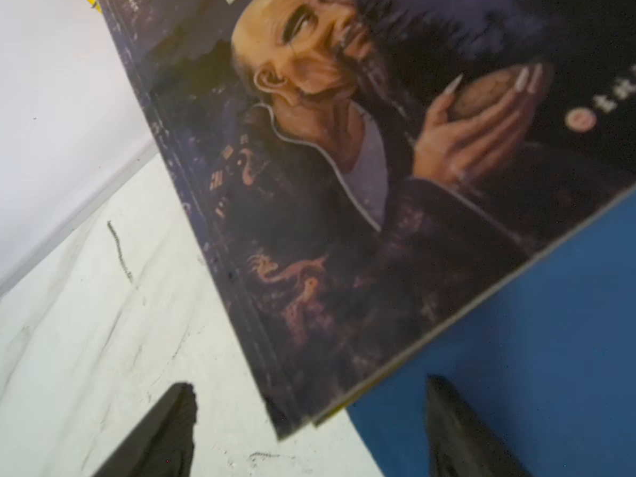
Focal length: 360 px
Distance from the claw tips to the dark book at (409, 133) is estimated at 3 inches.
